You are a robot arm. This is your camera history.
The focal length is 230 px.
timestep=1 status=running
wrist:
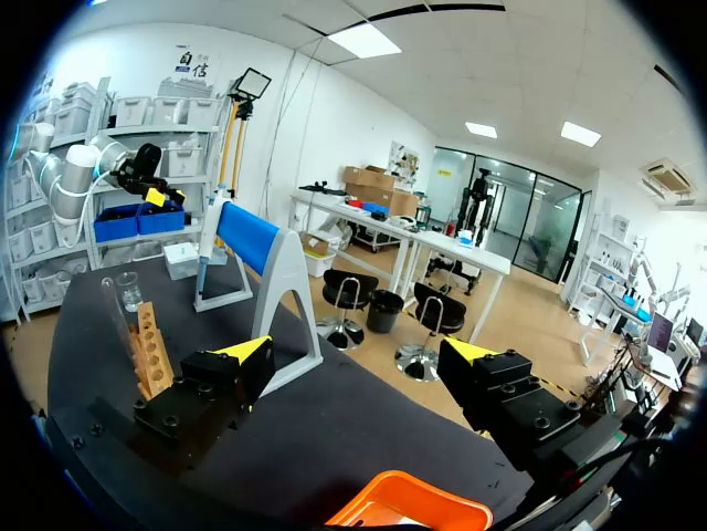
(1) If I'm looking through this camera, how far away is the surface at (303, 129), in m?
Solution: 2.61 meters
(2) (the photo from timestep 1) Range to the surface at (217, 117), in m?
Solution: 1.40 meters
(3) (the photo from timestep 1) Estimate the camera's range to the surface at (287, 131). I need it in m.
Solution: 2.46 meters
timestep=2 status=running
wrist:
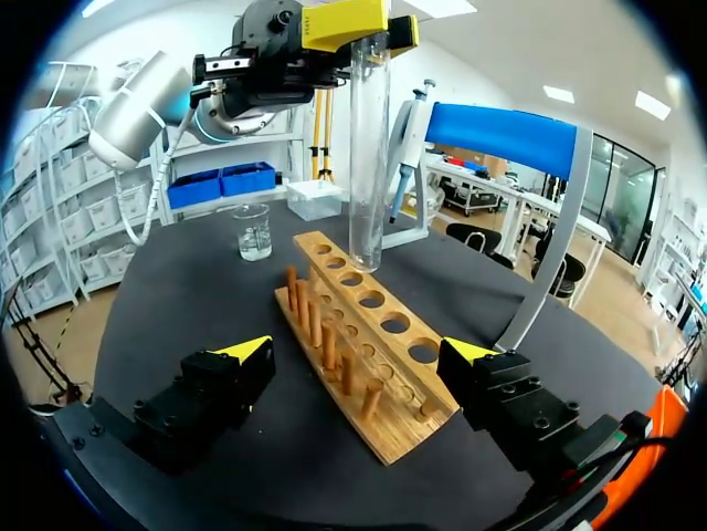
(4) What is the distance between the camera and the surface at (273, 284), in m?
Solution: 0.32 meters
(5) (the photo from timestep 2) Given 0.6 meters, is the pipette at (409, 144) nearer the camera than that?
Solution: yep
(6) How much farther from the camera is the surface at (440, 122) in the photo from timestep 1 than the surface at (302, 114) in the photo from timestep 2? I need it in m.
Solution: 2.32 meters
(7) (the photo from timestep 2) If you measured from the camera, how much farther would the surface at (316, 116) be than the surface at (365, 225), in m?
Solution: 1.33 meters
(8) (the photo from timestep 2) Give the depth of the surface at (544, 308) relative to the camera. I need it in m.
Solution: 0.29 meters
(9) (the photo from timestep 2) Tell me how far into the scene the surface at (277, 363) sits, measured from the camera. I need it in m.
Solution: 0.21 meters
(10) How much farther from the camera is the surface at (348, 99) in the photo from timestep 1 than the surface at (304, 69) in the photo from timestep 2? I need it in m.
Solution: 2.78 meters
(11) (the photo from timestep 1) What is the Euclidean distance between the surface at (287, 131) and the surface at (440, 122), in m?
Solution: 3.33 meters
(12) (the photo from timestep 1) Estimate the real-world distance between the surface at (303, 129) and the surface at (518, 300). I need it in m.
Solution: 3.84 meters
